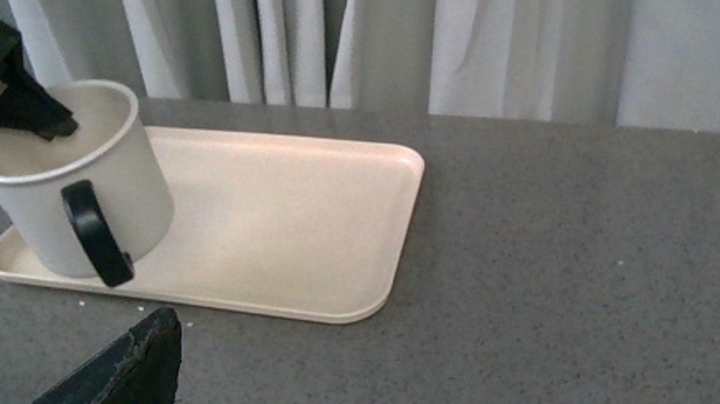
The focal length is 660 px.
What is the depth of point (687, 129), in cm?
63.9
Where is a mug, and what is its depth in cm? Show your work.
Pixel: (86, 198)
Edge pixels: (16, 225), (151, 149)
Span in pixels = √((151 - 16)² + (225 - 149)²) = 155 px
True span ≈ 9.3 cm
Depth = focal length × true span / span in pixels = 660 × 9.3 / 155 = 39.6 cm
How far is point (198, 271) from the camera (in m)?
0.479
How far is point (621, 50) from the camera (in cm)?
62.4
